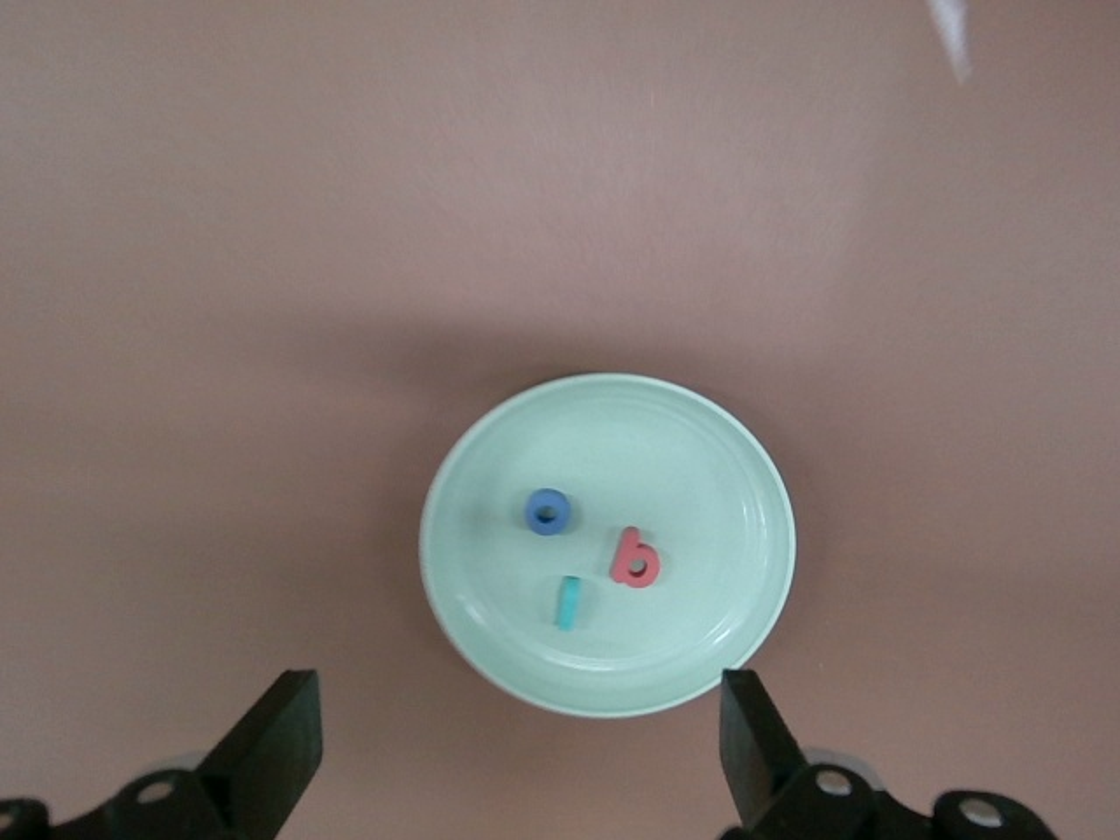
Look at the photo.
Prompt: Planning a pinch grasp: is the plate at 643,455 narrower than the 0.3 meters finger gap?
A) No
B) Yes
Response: B

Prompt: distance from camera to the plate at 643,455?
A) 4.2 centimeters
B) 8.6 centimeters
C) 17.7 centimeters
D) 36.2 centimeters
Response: D

